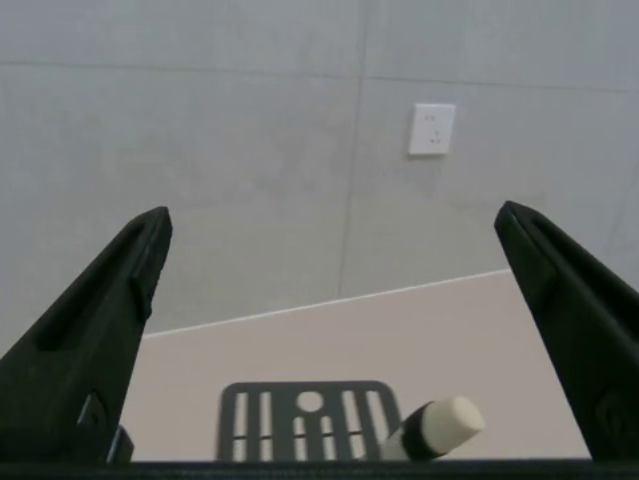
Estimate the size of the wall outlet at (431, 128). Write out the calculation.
Real size ≈ 8.6 cm
Opposite edges: (428, 155), (435, 104)
Size in the image = √((435 − 428)² + (155 − 104)²) = 51 px
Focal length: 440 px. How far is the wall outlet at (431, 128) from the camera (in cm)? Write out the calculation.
Depth = focal length × real size ÷ size in the image = 440 × 8.6 ÷ 51 = 74.2 cm
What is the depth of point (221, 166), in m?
0.63
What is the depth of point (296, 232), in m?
0.72
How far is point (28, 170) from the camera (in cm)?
52.7
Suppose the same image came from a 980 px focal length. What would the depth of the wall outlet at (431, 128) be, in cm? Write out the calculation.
Depth = focal length × real size ÷ size in the image = 980 × 8.6 ÷ 51 = 165.3 cm
